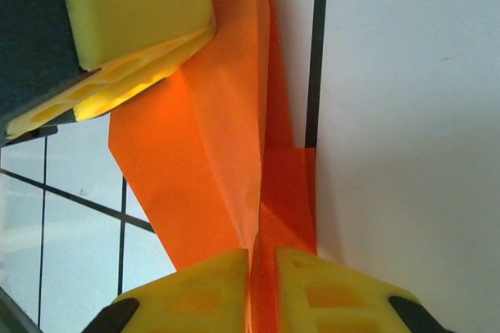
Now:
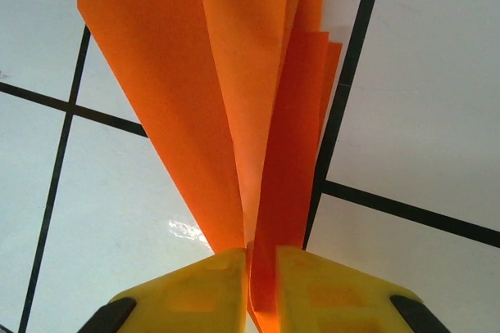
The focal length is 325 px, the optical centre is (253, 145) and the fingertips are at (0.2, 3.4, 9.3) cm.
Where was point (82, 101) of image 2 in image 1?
[129, 211]
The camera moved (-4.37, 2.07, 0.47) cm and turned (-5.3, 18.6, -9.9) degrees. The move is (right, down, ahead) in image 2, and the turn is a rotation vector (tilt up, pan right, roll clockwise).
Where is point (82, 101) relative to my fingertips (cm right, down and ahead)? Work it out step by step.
In image 1: (129, 211)
Lens distortion: small
With the camera's turn undone = (129, 211) rotated by (5.3, -18.6, 9.9) degrees = (-21, 154)
Shift in x = -21 − 82 = -103 px
Pixels from centre = -21 − 253 = -274 px
Depth = (focal length × move right − pixels from centre × move ahead) / shift = (325 × (-4.37) − (-274) × 0.47) / (-103) = (-1420.25 − (-128.78)) / (-103) = -1291.47 / (-103) = 12.5 cm
Right of the camera = (x − centre x) × depth / focal length = (82 − 253) × 12.5 / 325 = -6.6 cm
Down from the camera = (y − centre y) × depth / focal length = (101 − 145) × 12.5 / 325 = -1.7 cm
Offset = (right, down, depth) − fingertips = (-6.6, -1.7, 12.5) − (0.2, 3.4, 9.3) = (-6.8, -5.1, 3.2) cm
Would the fingertips close on that exact spot? no
